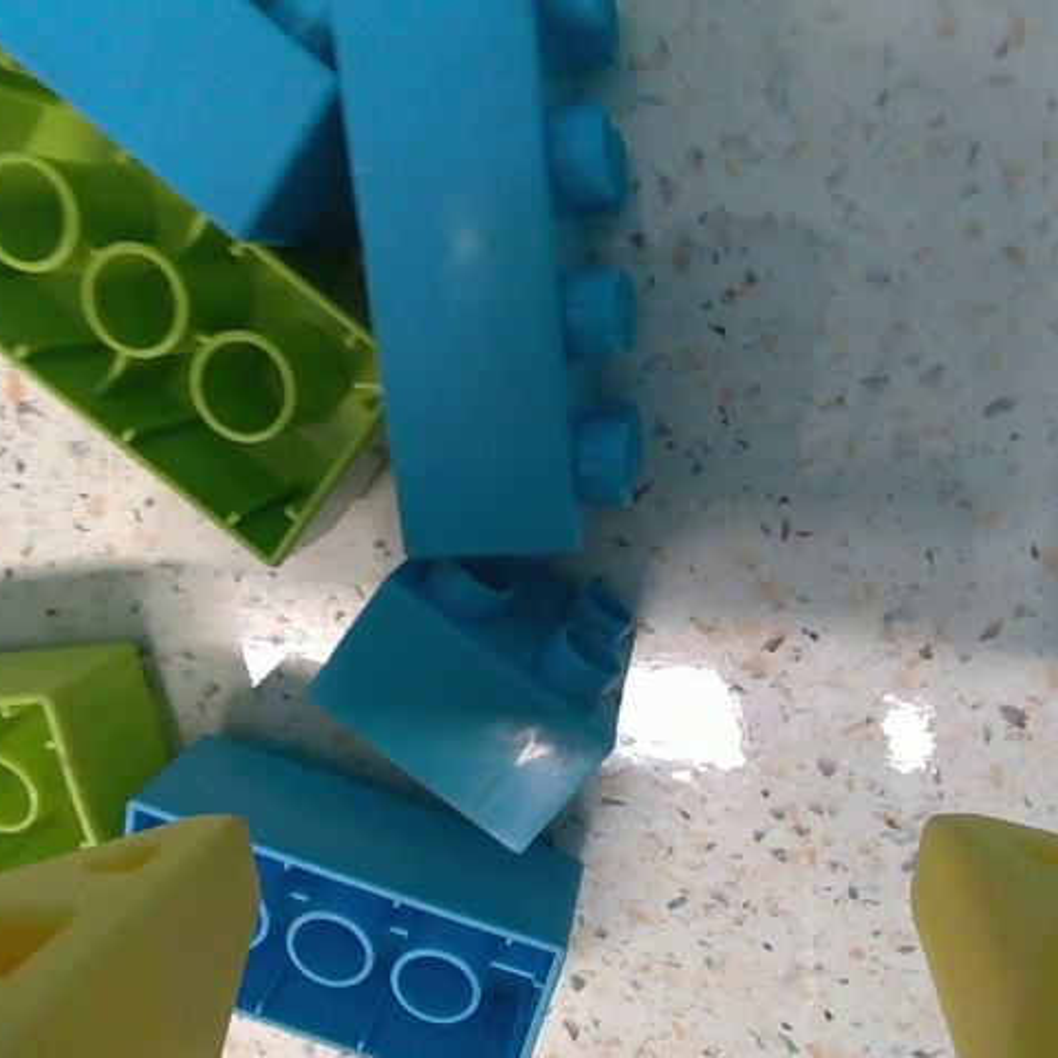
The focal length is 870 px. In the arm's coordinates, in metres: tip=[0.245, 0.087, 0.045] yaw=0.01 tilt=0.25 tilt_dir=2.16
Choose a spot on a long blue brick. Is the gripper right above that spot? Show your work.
Long blue brick: at (457, 287)
Spot straight below the gripper: (615, 706)
Error right in the image ≈ -0.012 m
Error up in the image ≈ 0.059 m
Image right, in the arm's axes = (cos(yaw), sin(yaw)) = (cos(0.01), sin(0.01)) = (1.000, 0.010)
Image up, in the arm's axes = (-sin(yaw), cos(yaw)) = (-0.010, 1.000)
Move = error right × image right + error up × image up = -0.012 × (1.000, 0.010) + 0.059 × (-0.010, 1.000) = (-0.013, 0.059) m
Goal = tip + move = (0.245, 0.087) + (-0.013, 0.059) = (0.232, 0.146) m
Length of the move = √((-0.013)² + 0.059²) = 0.060 m
Lined up (within 0.02 m)? 0.060 ≥ 0.02, so no
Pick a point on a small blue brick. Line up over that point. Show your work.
Small blue brick: at (479, 695)
Spot straight below the gripper: (615, 706)
Error right in the image ≈ -0.013 m
Error up in the image ≈ 0.015 m
Image right, in the arm's axes = (cos(yaw), sin(yaw)) = (cos(0.01), sin(0.01)) = (1.000, 0.010)
Image up, in the arm's axes = (-sin(yaw), cos(yaw)) = (-0.010, 1.000)
Move = error right × image right + error up × image up = -0.013 × (1.000, 0.010) + 0.015 × (-0.010, 1.000) = (-0.013, 0.015) m
Goal = tip + move = (0.245, 0.087) + (-0.013, 0.015) = (0.232, 0.102) m
Length of the move = √((-0.013)² + 0.015²) = 0.01985 m
Lined up before the move (within 0.02 m)? 0.01985 < 0.02, so yes
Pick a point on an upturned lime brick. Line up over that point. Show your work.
Upturned lime brick: at (126, 287)
Spot straight below the gripper: (615, 706)
Error right in the image ≈ -0.057 m
Error up in the image ≈ 0.061 m
Image right, in the arm's axes = (cos(yaw), sin(yaw)) = (cos(0.01), sin(0.01)) = (1.000, 0.010)
Image up, in the arm's axes = (-sin(yaw), cos(yaw)) = (-0.010, 1.000)
Move = error right × image right + error up × image up = -0.057 × (1.000, 0.010) + 0.061 × (-0.010, 1.000) = (-0.058, 0.060) m
Goal = tip + move = (0.245, 0.087) + (-0.058, 0.060) = (0.187, 0.147) m
Length of the move = √((-0.058)² + 0.060²) = 0.083 m
Lined up before the move (within 0.02 m)? 0.083 ≥ 0.02, so no
